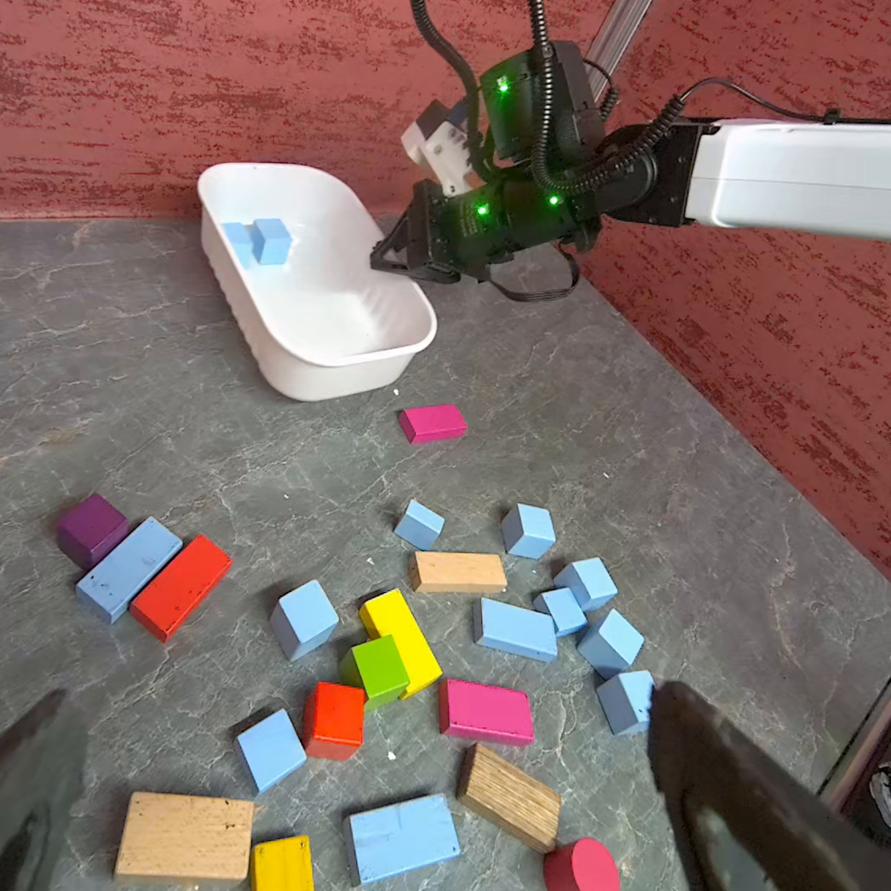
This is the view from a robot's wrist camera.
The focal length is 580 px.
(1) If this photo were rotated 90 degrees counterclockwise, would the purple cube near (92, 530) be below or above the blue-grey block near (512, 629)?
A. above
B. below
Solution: B. below
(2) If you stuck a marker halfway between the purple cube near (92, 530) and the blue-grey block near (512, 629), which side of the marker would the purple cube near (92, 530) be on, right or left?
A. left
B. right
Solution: A. left
